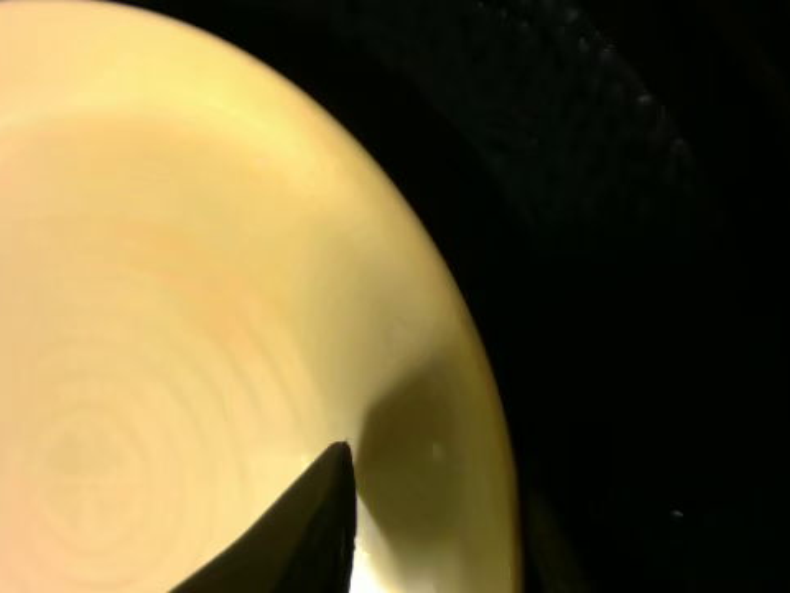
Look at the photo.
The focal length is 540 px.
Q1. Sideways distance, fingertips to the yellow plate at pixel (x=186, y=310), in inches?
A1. left 1.9

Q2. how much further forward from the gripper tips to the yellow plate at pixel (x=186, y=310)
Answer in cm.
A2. 2.6

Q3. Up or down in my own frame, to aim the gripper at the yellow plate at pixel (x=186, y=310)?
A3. up

